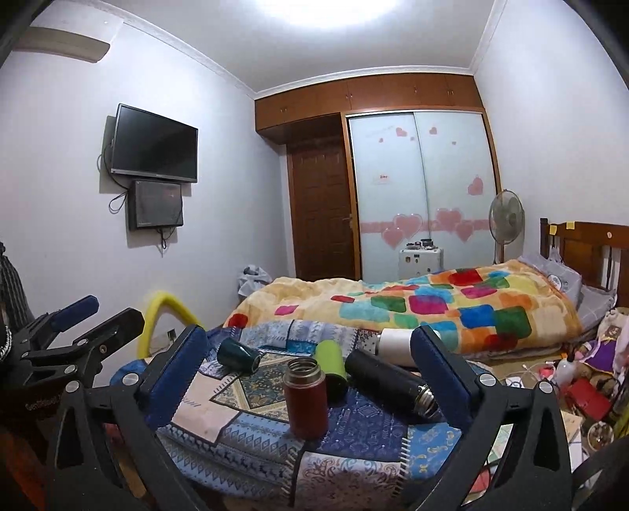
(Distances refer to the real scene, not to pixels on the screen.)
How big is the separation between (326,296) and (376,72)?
2.414 meters

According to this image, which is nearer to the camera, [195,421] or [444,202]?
[195,421]

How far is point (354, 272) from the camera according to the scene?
2.958 metres

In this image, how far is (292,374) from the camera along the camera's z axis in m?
0.290

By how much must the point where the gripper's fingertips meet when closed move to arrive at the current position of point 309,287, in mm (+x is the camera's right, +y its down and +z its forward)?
(8, 91, 1036)

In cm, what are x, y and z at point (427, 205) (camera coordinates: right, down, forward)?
(112.3, -51.6, 204.0)

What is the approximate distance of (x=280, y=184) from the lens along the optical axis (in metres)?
3.092

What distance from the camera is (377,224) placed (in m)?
2.242

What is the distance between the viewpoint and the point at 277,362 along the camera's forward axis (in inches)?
21.85

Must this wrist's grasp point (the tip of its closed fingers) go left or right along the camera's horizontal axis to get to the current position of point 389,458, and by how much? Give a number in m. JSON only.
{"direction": "right", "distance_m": 0.109}

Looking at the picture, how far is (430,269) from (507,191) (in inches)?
36.30

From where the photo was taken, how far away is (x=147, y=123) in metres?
1.066

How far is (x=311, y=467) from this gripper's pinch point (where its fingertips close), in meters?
0.263

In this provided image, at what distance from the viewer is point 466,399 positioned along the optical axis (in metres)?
0.061

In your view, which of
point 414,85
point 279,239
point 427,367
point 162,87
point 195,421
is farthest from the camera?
point 279,239

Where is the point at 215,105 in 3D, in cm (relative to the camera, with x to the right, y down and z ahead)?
(-82.9, -140.2, 176.2)

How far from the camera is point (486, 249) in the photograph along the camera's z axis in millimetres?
1866

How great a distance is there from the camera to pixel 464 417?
58 millimetres

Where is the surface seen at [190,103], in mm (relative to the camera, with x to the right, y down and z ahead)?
(-926, -1250, 1465)

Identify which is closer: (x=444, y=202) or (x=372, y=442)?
(x=372, y=442)

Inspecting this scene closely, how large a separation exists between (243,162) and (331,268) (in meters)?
1.656

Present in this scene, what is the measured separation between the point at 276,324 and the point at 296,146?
277.3 centimetres

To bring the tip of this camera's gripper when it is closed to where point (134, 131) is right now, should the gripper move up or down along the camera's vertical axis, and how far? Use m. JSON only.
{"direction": "up", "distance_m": 0.786}

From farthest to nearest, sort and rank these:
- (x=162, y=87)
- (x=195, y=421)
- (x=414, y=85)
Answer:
(x=414, y=85), (x=162, y=87), (x=195, y=421)

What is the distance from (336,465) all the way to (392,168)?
233.0 cm

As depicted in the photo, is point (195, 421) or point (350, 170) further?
point (350, 170)

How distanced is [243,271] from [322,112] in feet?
5.918
